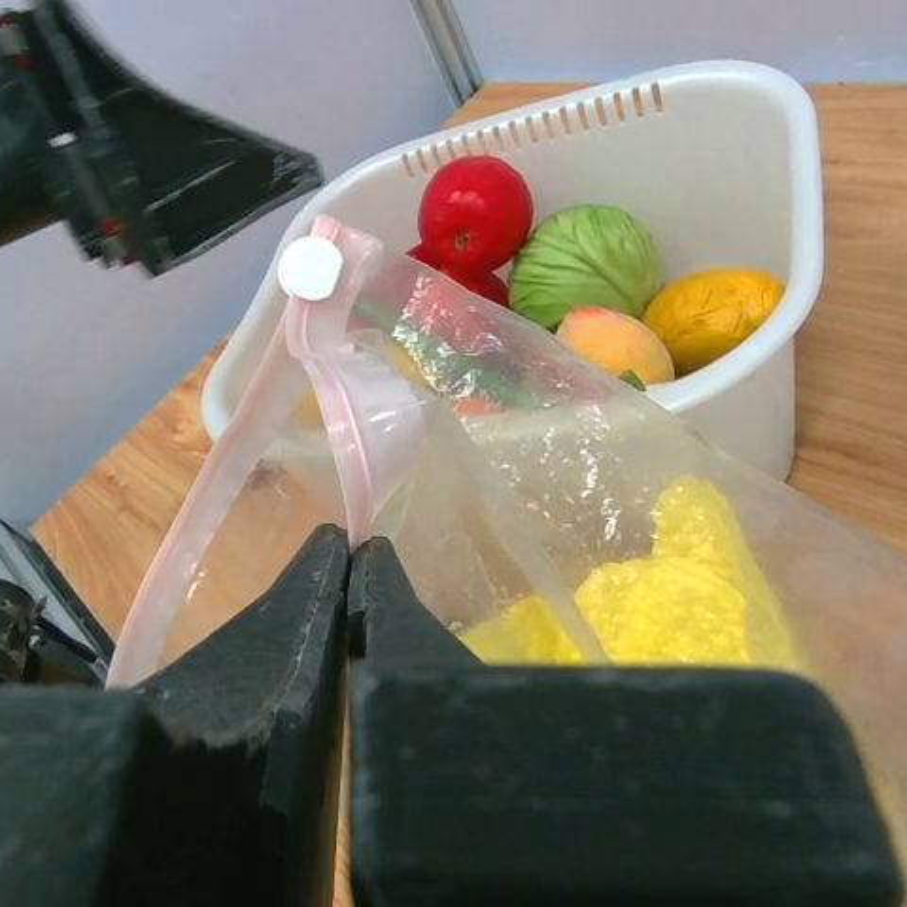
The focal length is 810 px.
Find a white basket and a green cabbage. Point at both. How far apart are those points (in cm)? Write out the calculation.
White basket: pixel (684, 142), depth ~ 50.5 cm
Green cabbage: pixel (590, 256), depth ~ 51.4 cm
Gap across the image ~ 9.0 cm
Depth gap = 51.4 - 50.5 = 0.9 cm
Total distance = sqrt(gap across the image**2 + depth gap**2) = sqrt(9.0**2 + 0.9**2) = 9.0 cm
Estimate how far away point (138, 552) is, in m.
0.67
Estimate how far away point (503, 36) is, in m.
0.90
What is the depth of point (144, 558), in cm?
66.5
